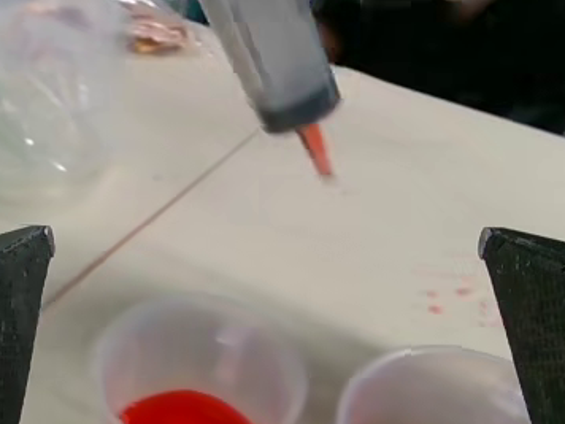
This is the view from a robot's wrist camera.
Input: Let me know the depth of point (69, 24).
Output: Around 19.0 in
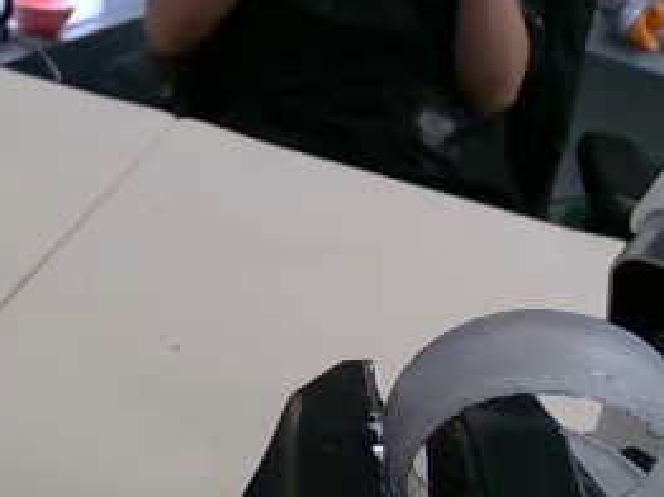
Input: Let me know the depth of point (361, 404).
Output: Around 3.3 in
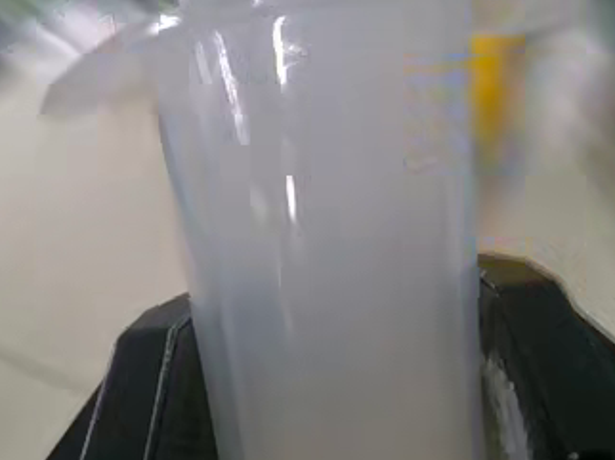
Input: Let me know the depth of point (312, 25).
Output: Around 3.0 in
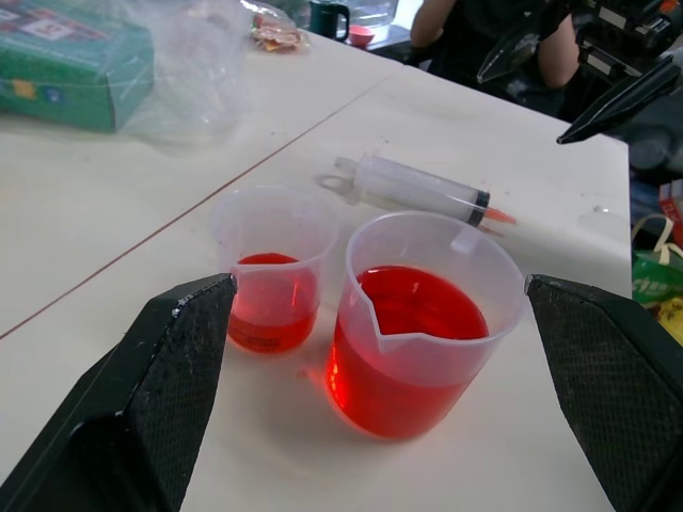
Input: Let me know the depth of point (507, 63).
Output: Around 11.2 in
